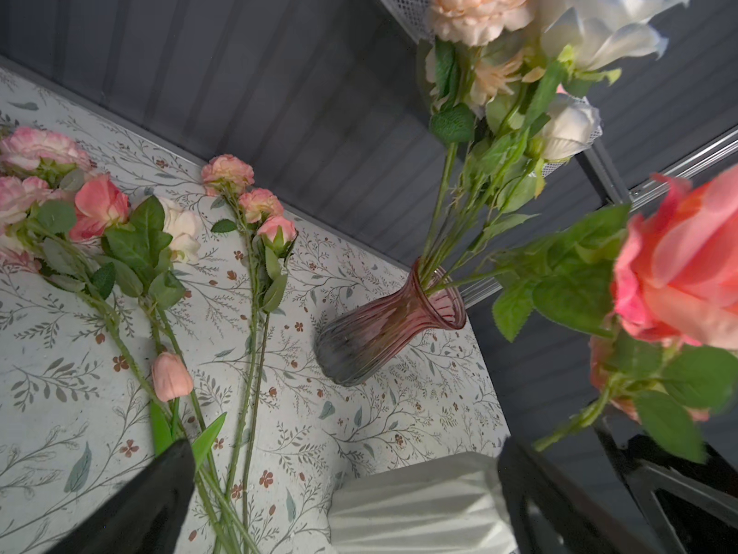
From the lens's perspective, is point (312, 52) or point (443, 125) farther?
point (312, 52)

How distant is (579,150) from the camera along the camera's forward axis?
0.330m

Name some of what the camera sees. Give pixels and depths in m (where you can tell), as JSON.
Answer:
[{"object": "thin sprig", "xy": [258, 206], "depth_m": 0.495}, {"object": "glass vase", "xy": [383, 330]}]

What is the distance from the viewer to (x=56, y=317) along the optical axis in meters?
0.283

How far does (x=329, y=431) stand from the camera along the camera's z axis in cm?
43.6

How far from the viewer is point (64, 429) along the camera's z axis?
9.87 inches

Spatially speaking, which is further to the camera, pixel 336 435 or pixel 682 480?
pixel 336 435

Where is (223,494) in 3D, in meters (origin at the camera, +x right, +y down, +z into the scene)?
(-0.149, 0.206, 0.304)

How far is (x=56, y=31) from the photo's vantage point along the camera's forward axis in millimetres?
379

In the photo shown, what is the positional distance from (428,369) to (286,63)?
1.938 feet

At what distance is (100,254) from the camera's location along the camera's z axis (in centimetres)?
33.0

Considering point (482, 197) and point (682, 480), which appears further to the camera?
point (482, 197)

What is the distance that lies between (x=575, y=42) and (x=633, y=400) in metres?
0.222

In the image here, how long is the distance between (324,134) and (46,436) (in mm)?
516

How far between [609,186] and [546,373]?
440 mm

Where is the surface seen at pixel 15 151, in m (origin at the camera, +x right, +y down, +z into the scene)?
(-0.352, -0.117, 0.283)

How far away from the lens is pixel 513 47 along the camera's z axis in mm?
223

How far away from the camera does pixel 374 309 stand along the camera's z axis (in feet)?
1.413
